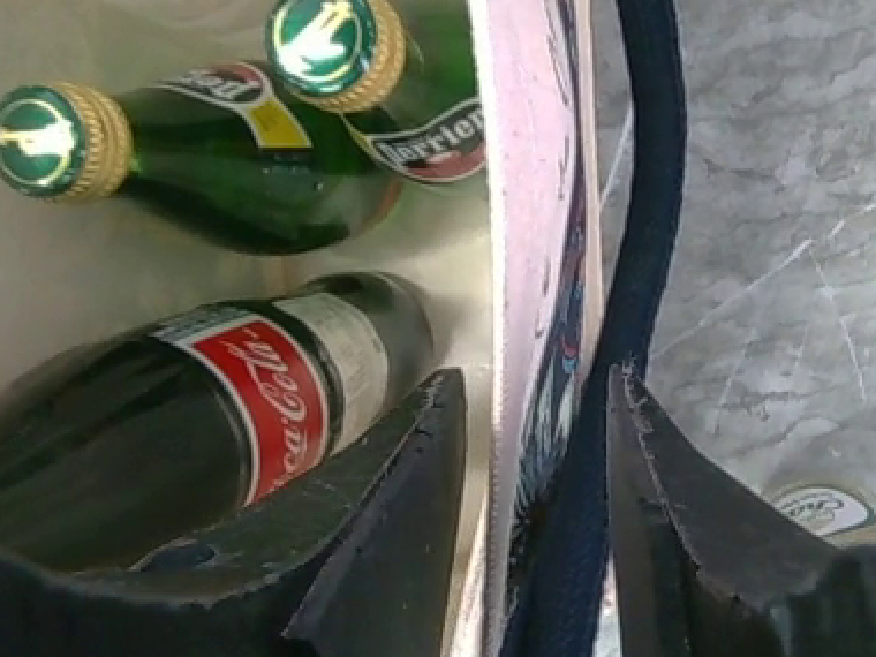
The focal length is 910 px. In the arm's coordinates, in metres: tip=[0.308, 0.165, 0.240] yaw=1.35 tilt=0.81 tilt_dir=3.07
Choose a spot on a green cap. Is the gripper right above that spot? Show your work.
Green cap: pixel (333, 38)
Going straight down, the gripper lands at: (531, 393)
Error right in the image ≈ -0.050 m
Error up in the image ≈ 0.067 m
Image right, in the arm's axes = (cos(yaw), sin(yaw)) = (cos(1.35), sin(1.35)) = (0.219, 0.976)
Image up, in the arm's axes = (-sin(yaw), cos(yaw)) = (-0.976, 0.219)
Move = error right × image right + error up × image up = -0.050 × (0.219, 0.976) + 0.067 × (-0.976, 0.219) = (-0.076, -0.034) m
Goal = tip + move = (0.308, 0.165) + (-0.076, -0.034) = (0.232, 0.131) m
Length of the move = √((-0.076)² + (-0.034)²) = 0.083 m
Lined up (within 0.02 m)? 0.083 ≥ 0.02, so no
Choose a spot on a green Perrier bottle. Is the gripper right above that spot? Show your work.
Green Perrier bottle: pixel (227, 157)
Going straight down, the gripper lands at: (531, 393)
Error right in the image ≈ -0.105 m
Error up in the image ≈ 0.045 m
Image right, in the arm's axes = (cos(yaw), sin(yaw)) = (cos(1.35), sin(1.35)) = (0.219, 0.976)
Image up, in the arm's axes = (-sin(yaw), cos(yaw)) = (-0.976, 0.219)
Move = error right × image right + error up × image up = -0.105 × (0.219, 0.976) + 0.045 × (-0.976, 0.219) = (-0.067, -0.093) m
Goal = tip + move = (0.308, 0.165) + (-0.067, -0.093) = (0.241, 0.072) m
Length of the move = √((-0.067)² + (-0.093)²) = 0.115 m
Lined up (within 0.02 m)? 0.115 ≥ 0.02, so no
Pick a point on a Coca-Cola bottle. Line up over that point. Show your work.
Coca-Cola bottle: pixel (155, 429)
Going straight down, the gripper lands at: (531, 393)
Error right in the image ≈ -0.095 m
Error up in the image ≈ -0.019 m
Image right, in the arm's axes = (cos(yaw), sin(yaw)) = (cos(1.35), sin(1.35)) = (0.219, 0.976)
Image up, in the arm's axes = (-sin(yaw), cos(yaw)) = (-0.976, 0.219)
Move = error right × image right + error up × image up = -0.095 × (0.219, 0.976) + (-0.019) × (-0.976, 0.219) = (-0.002, -0.097) m
Goal = tip + move = (0.308, 0.165) + (-0.002, -0.097) = (0.306, 0.068) m
Length of the move = √((-0.002)² + (-0.097)²) = 0.097 m
Lined up before the move (within 0.02 m)? 0.097 ≥ 0.02, so no
